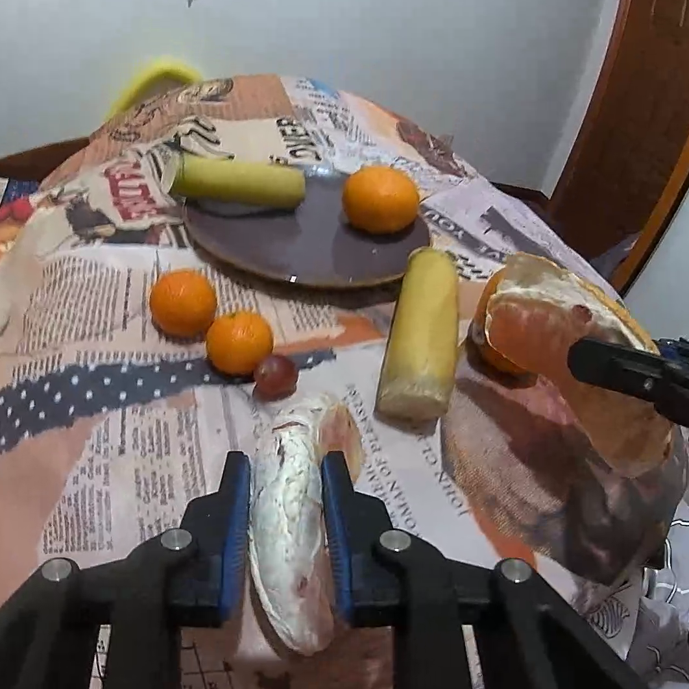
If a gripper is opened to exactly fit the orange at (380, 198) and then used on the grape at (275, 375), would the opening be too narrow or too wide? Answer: too wide
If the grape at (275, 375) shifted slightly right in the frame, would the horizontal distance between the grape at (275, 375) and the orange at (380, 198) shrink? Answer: yes
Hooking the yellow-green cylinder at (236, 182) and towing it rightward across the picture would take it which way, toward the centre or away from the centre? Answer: toward the centre
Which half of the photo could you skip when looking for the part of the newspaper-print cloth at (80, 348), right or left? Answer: right
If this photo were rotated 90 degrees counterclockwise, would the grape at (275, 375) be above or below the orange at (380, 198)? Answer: below
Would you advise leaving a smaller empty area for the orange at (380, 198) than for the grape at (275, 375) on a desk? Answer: no
